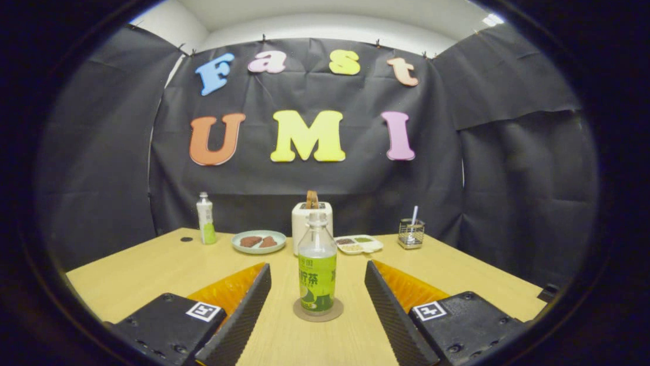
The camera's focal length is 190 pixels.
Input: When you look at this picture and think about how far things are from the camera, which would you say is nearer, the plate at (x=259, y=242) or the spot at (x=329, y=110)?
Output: The plate at (x=259, y=242), it seems.
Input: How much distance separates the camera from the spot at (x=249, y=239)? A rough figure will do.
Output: The spot at (x=249, y=239) sits about 65 cm away.
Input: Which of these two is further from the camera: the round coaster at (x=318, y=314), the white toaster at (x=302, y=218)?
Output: The white toaster is further.
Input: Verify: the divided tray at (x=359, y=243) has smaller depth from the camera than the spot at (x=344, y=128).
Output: yes
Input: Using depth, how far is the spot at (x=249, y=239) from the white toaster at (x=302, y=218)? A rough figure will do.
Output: Roughly 27 cm.
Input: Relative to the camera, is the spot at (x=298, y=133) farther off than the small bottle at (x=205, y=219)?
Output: yes
